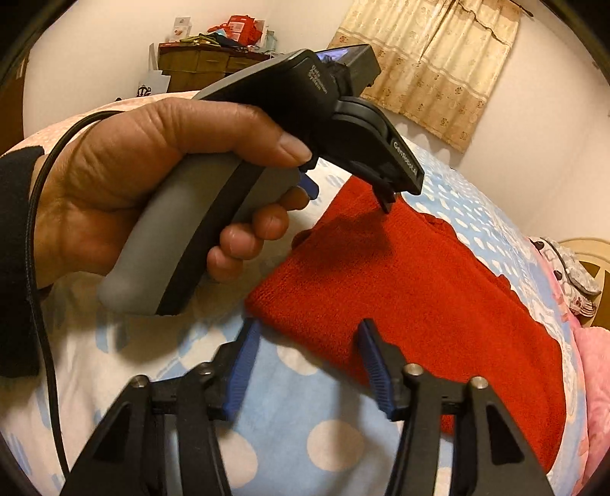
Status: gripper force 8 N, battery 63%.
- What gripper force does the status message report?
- 8 N
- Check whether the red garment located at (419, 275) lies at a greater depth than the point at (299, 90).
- yes
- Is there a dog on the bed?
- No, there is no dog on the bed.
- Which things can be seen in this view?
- A hand with a handheld device, a black cable, a red cloth, a patterned bed, gripper jaws, a wooden dresser, and curtains.
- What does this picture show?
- A hand holds a grey and black handheld device over a folded red cloth on a blue and white patterned bed, with black gripper jaws in the foreground and a dresser and curtained window behind.
